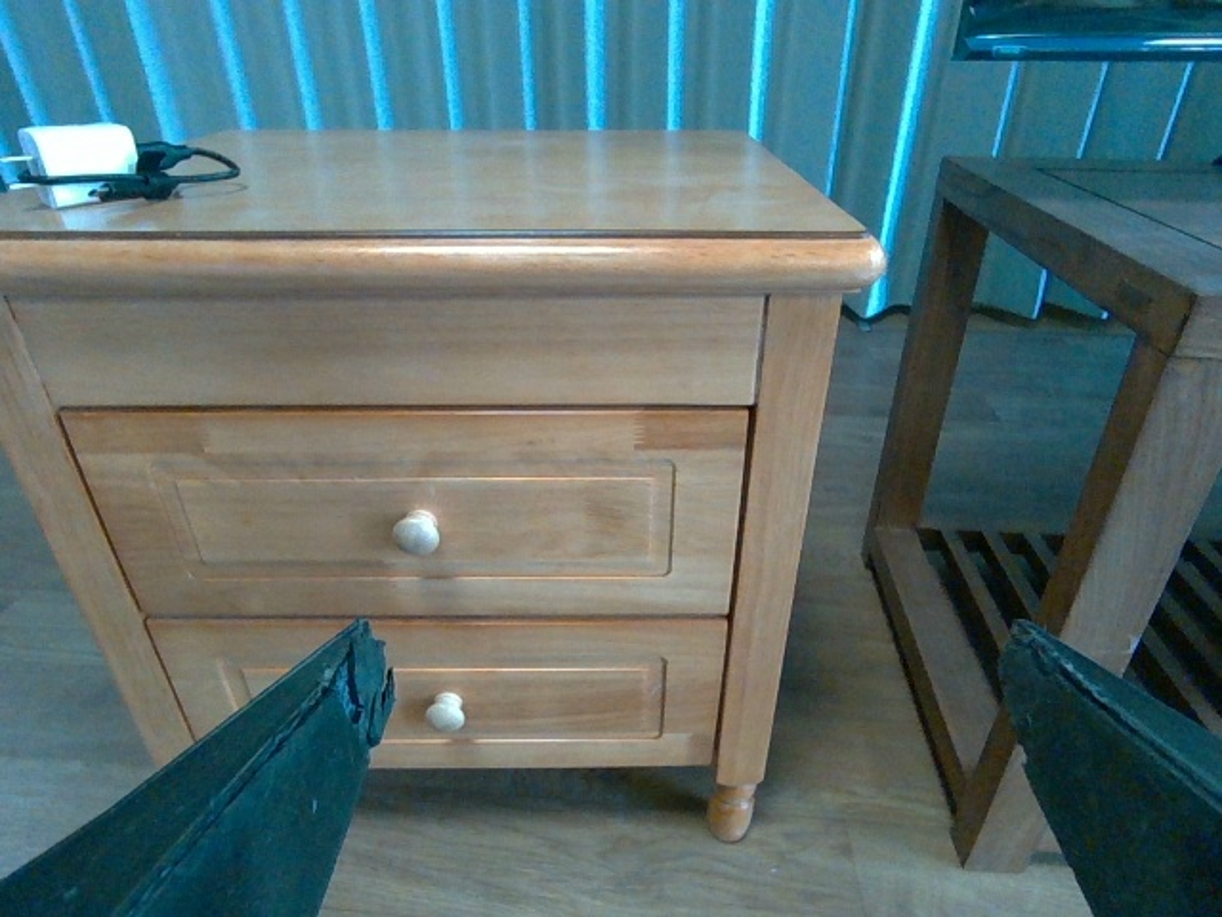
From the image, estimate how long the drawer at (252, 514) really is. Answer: 14.2 inches
